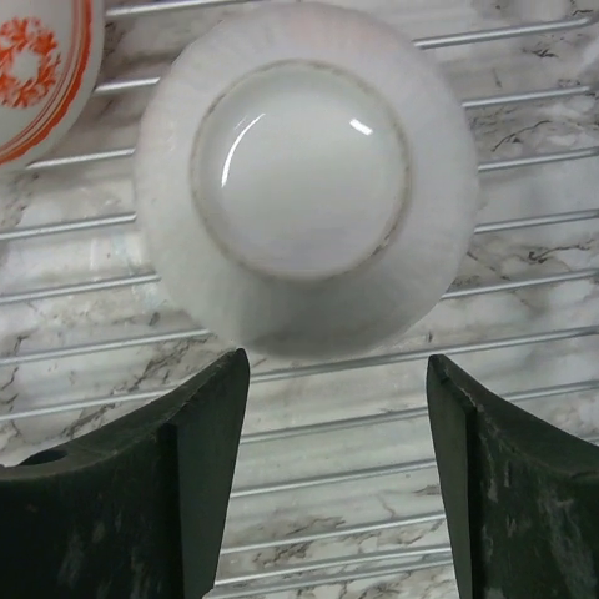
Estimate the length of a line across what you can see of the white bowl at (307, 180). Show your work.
Physical size ≈ 9.7 cm
Opposite edges: (136, 193), (476, 168)
Apparent size = sqrt((476 - 136)^2 + (193 - 168)^2) = 341 px
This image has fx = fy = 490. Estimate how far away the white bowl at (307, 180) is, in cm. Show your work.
Depth = focal length * physical size / apparent size = 490 * 9.7 / 341 = 13.9 cm
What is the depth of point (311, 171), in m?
0.129
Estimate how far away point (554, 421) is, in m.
0.256
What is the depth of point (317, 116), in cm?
12.7
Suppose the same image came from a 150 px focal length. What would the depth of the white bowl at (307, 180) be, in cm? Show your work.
Depth = focal length * physical size / apparent size = 150 * 9.7 / 341 = 4.3 cm
